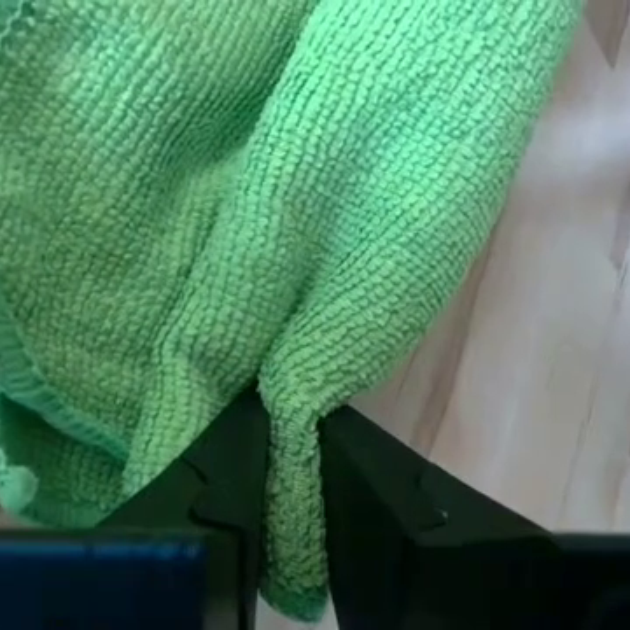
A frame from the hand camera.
**Question:** Aligning with the green towel seen at column 200, row 175. Lateral correction? Vertical correction? Tell me briefly.
**Answer:** That's 17mm left and 46mm up.

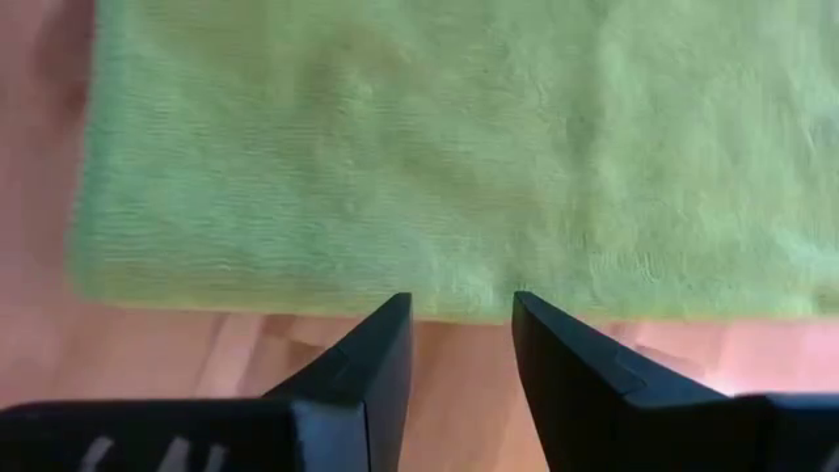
**Question:** Aligning with the green towel seen at column 459, row 151. Lateral correction? Vertical correction? Tell me briefly.
**Answer:** That's 1mm left and 35mm up.

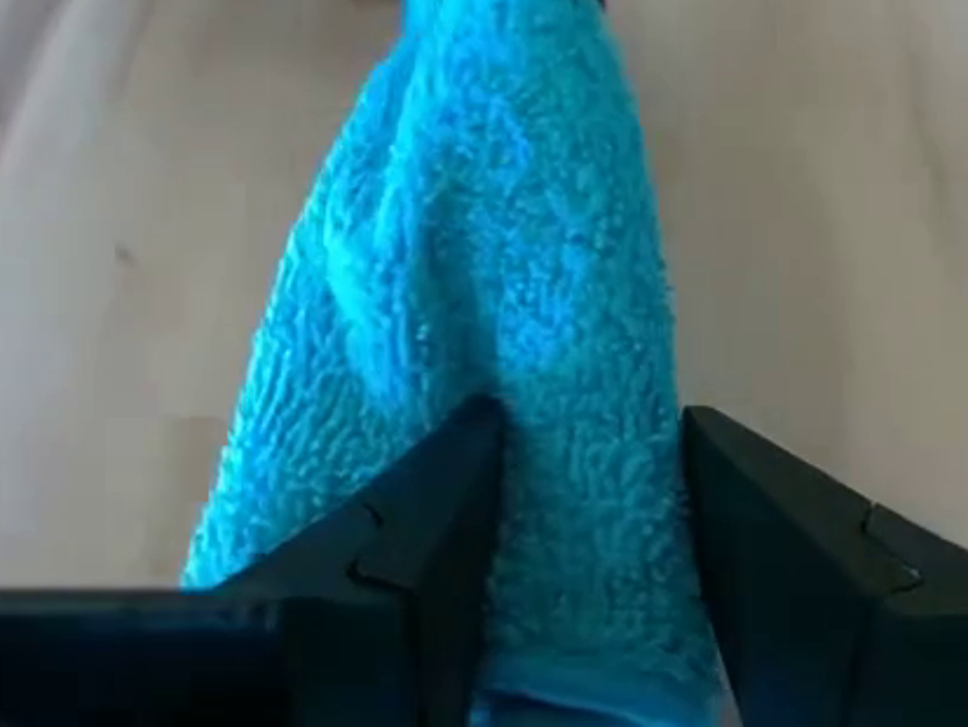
**Question:** Aligning with the towel seen at column 472, row 282. Lateral correction? Vertical correction? Tell me briefly.
**Answer:** That's 19mm left and 23mm up.

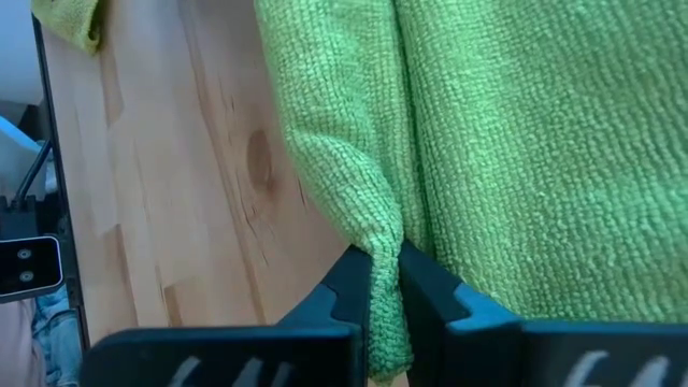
**Question:** Aligning with the green towel seen at column 484, row 114. Lateral correction? Vertical correction? Tell me briefly.
**Answer:** That's 30mm right and 42mm up.

